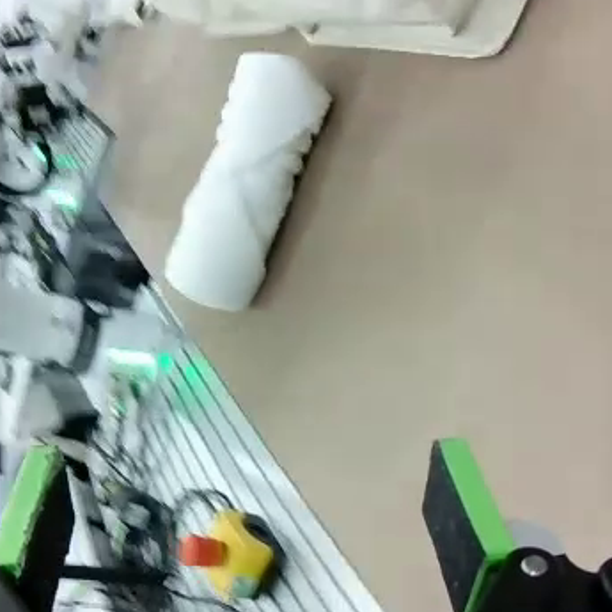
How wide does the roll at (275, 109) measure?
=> 7.4 cm
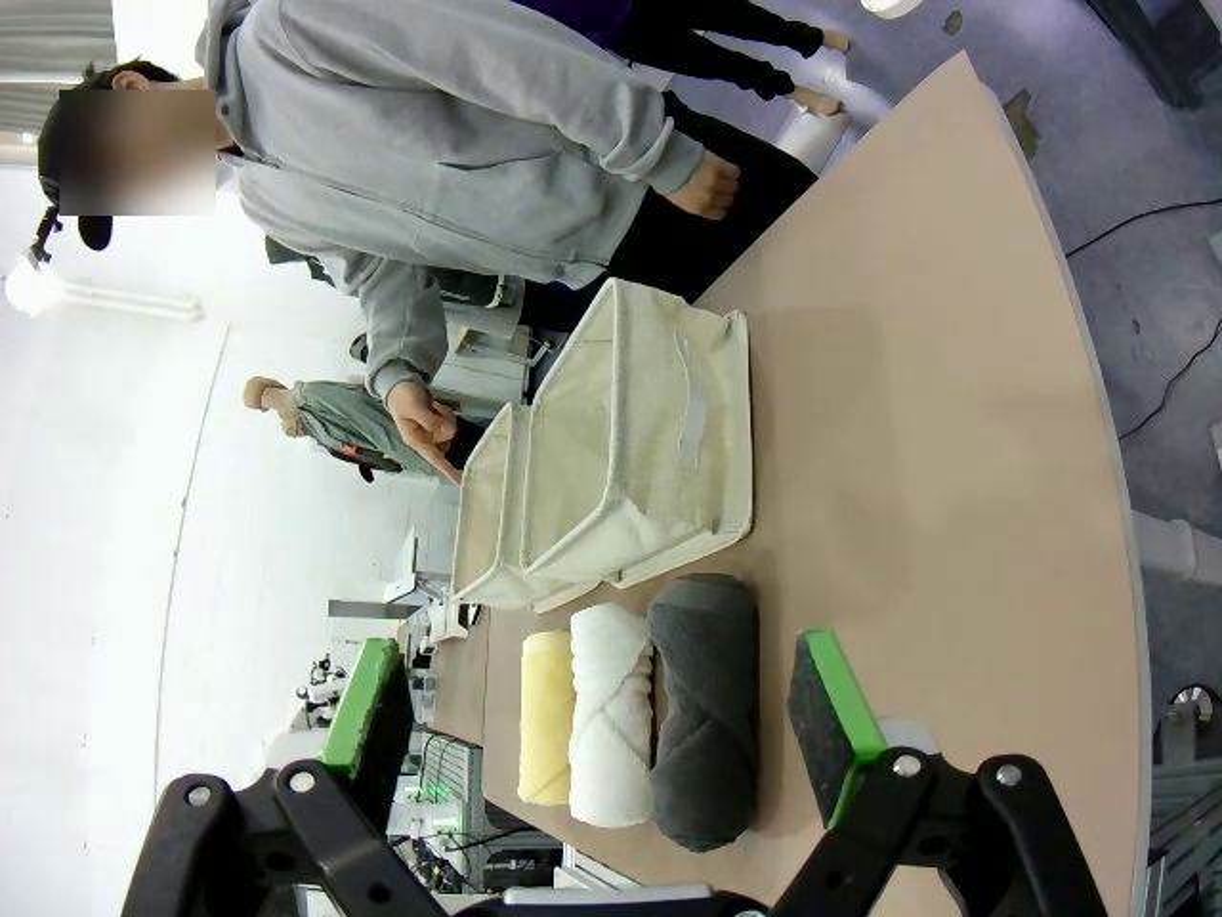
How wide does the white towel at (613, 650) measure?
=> 7.4 cm
